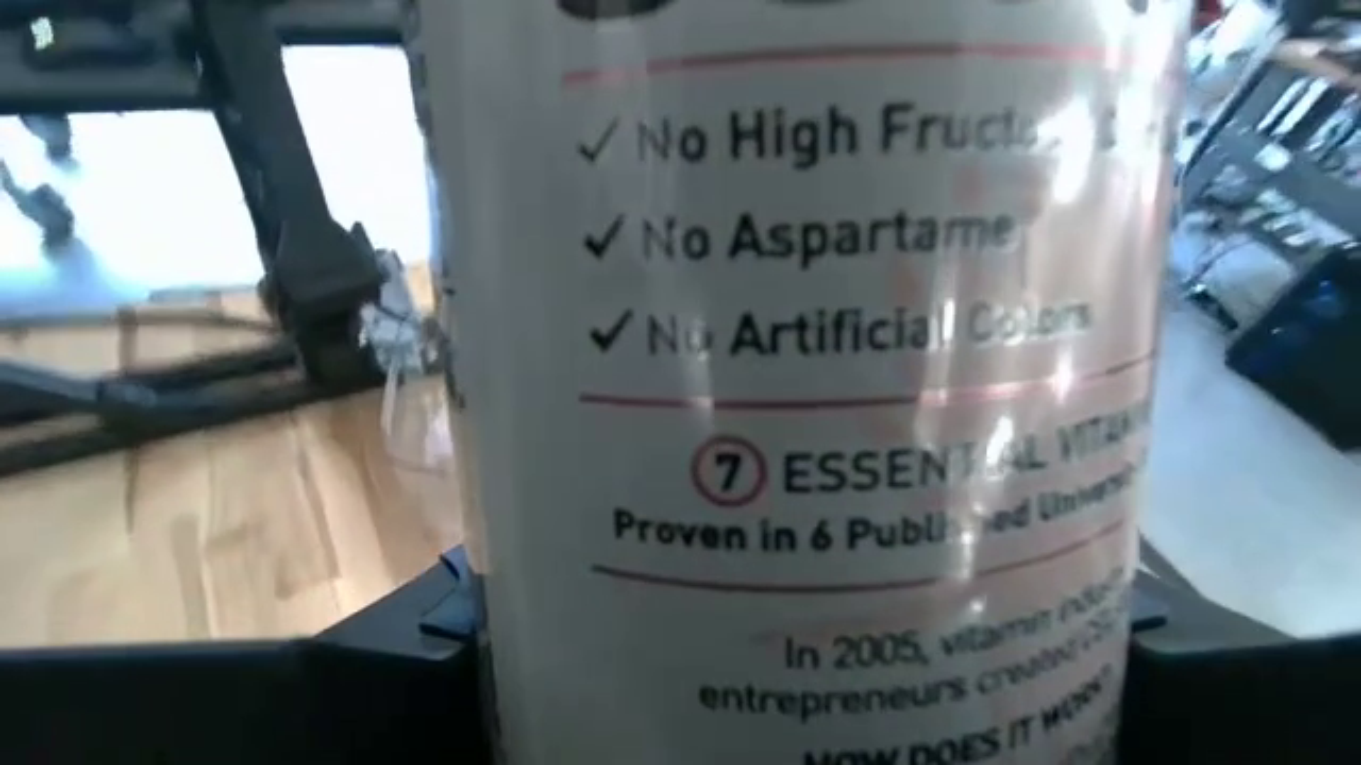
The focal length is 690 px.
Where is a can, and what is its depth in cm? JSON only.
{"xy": [811, 202], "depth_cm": 4.4}
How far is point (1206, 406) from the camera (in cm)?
223.6
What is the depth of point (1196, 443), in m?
2.10
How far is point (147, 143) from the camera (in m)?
2.18
